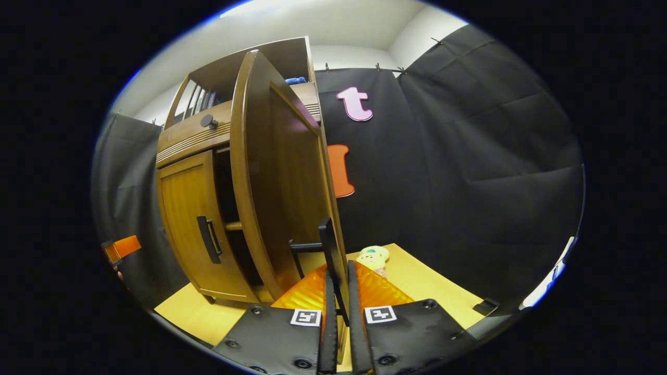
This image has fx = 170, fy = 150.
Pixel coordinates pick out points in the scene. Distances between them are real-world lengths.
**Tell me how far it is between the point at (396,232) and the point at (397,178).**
Just about 0.360 metres.

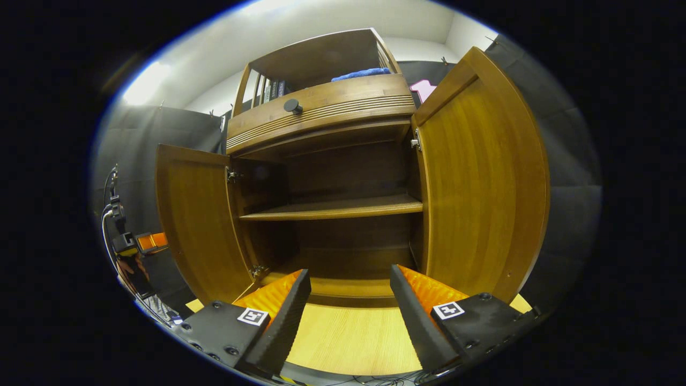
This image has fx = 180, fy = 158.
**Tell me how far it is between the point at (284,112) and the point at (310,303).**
Just about 0.701 metres.

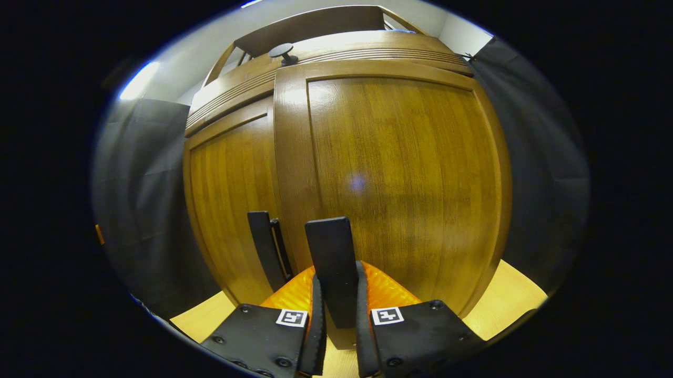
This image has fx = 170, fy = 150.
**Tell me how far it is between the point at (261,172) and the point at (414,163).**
Just about 0.187 metres.

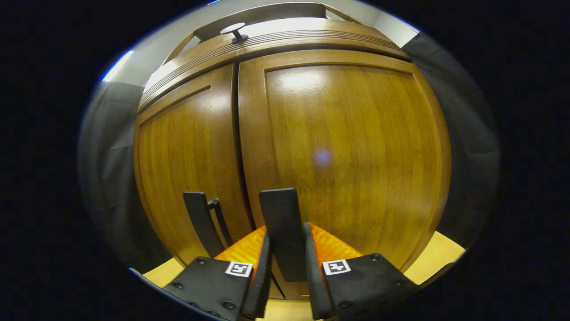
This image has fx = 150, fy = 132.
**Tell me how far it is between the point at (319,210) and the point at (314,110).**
Just about 0.115 metres.

